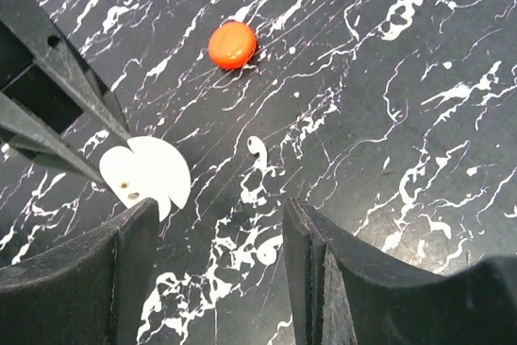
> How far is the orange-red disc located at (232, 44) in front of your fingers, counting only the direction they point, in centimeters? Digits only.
23.8
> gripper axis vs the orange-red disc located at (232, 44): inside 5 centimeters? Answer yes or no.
no
